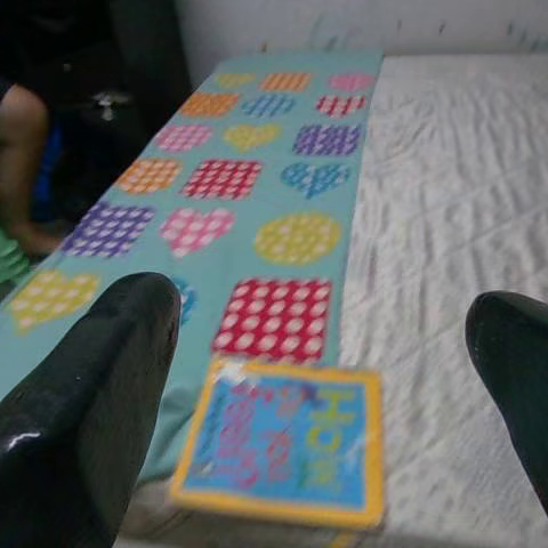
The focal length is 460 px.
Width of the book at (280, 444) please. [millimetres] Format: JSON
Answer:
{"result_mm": 193}
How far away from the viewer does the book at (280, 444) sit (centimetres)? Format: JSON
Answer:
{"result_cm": 45.6}
